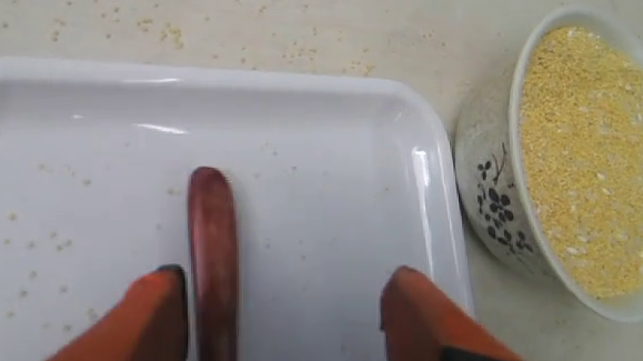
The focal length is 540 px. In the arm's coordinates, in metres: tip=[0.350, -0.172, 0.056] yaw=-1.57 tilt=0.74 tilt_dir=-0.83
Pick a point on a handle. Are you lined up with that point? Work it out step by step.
Handle: pixel (212, 286)
Going straight down, the gripper lands at: (194, 283)
Gap right in the image ≈ 0.006 m
Gap up in the image ≈ -0.002 m
Image right, in the arm's axes = (cos(yaw), sin(yaw)) = (cos(-1.57), sin(-1.57)) = (0.001, -1.000)
Image up, in the arm's axes = (-sin(yaw), cos(yaw)) = (1.000, 0.001)
Move = gap right * image right + gap up * image up = 0.006 * (0.001, -1.000) + (-0.002) * (1.000, 0.001) = (-0.002, -0.006) m
Target = tip + move = (0.350, -0.172) + (-0.002, -0.006) = (0.348, -0.178) m
Distance to move = sqrt((-0.002)^2 + (-0.006)^2) = 0.006 m
Lined up (within 0.02 m)? 0.006 < 0.02, so yes
